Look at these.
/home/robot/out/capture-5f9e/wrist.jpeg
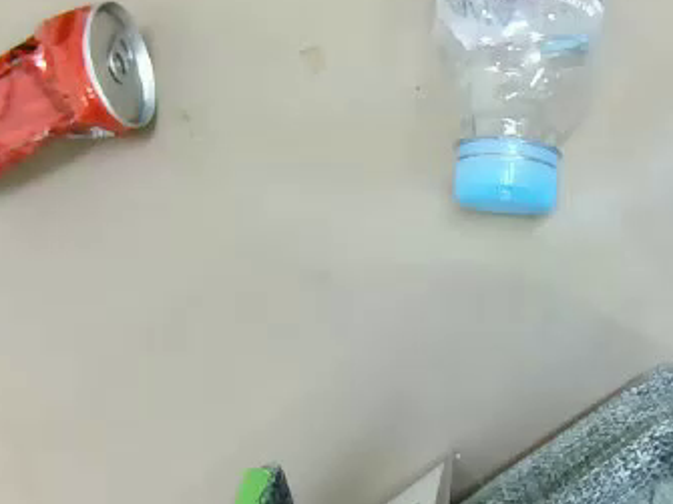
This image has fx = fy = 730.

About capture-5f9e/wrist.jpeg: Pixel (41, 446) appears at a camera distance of 29.4 cm.
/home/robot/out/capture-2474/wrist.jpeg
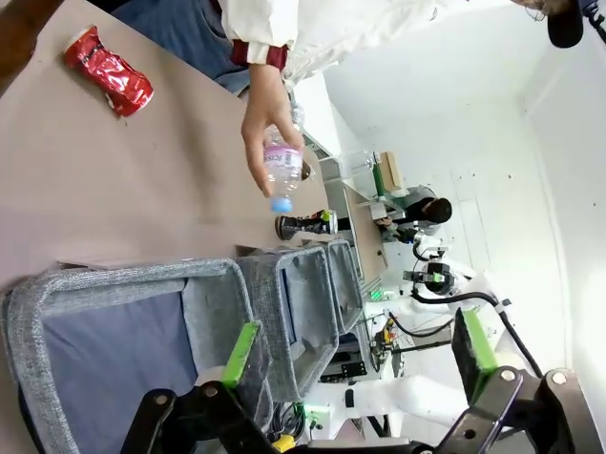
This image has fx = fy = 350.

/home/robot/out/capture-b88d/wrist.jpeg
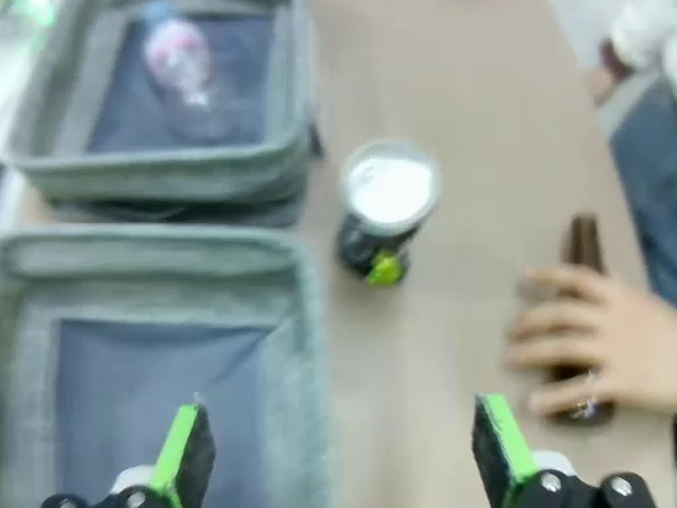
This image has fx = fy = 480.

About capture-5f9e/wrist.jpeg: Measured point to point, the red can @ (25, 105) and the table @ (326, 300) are 14.1 cm apart.
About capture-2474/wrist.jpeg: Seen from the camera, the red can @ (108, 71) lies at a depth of 32.1 cm.
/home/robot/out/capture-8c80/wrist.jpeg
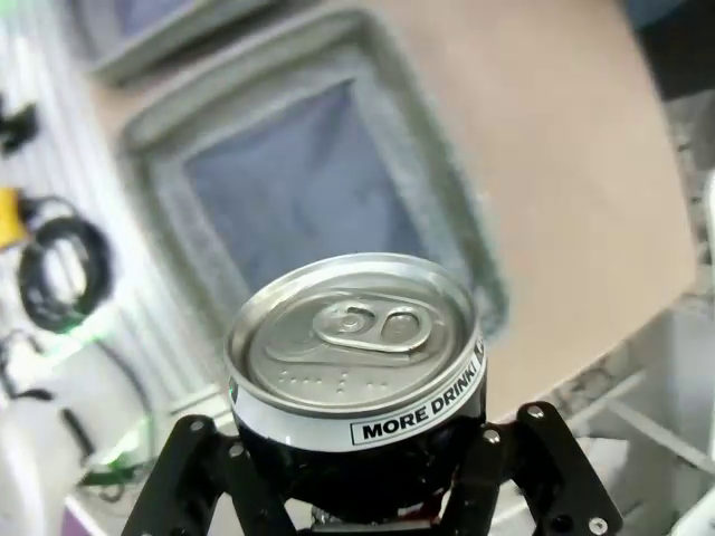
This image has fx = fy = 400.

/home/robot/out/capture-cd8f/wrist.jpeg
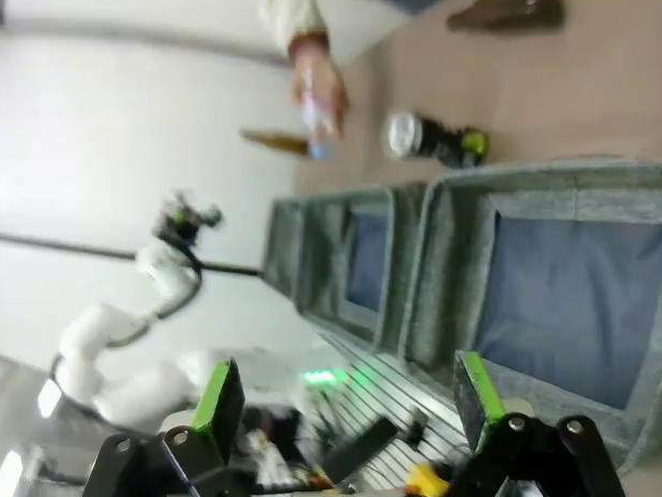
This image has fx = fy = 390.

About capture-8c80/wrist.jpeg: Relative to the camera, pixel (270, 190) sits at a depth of 33.6 cm.
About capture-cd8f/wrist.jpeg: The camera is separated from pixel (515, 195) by 38.4 cm.
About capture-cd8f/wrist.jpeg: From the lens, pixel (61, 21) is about 117.2 cm away.
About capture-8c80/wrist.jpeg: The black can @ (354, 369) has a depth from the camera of 9.6 cm.
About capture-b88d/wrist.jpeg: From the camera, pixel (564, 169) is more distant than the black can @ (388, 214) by 19.7 cm.
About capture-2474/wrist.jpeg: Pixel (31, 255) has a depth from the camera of 24.2 cm.
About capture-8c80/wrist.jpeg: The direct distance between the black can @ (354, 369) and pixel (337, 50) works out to 29.9 cm.
